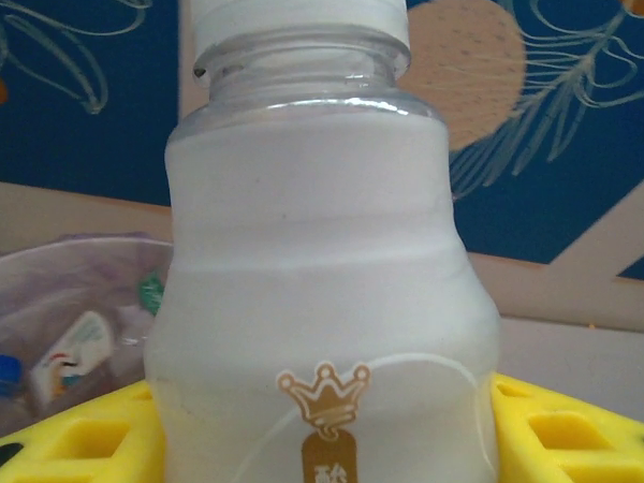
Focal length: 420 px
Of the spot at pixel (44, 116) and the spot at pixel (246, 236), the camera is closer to the spot at pixel (246, 236).
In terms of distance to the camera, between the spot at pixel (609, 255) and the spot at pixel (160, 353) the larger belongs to the spot at pixel (609, 255).
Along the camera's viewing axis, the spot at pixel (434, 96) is 0.41 m out.
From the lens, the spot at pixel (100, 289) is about 0.30 m away.
